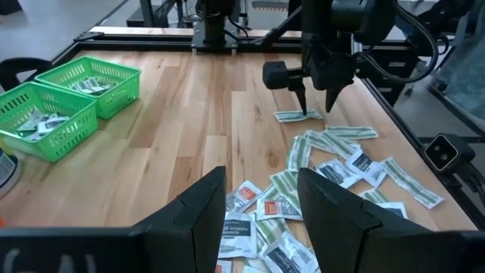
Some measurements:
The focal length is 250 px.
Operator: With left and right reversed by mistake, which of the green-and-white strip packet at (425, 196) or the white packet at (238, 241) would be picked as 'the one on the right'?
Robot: the white packet
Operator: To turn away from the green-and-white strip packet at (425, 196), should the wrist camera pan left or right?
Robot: left
